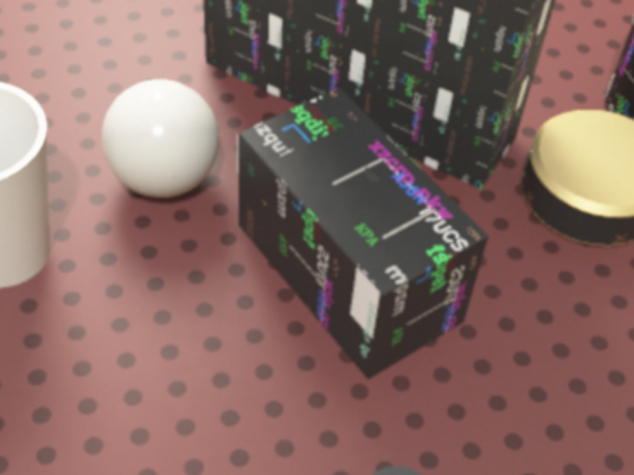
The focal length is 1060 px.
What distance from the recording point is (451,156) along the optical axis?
0.636 m

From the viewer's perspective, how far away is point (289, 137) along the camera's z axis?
554 millimetres

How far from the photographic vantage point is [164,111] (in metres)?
0.578

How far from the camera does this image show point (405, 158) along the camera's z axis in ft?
1.803

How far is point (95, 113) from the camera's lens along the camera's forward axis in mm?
666

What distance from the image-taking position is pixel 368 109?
0.647 metres

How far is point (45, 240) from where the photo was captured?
1.892ft

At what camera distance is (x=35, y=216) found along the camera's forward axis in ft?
1.797
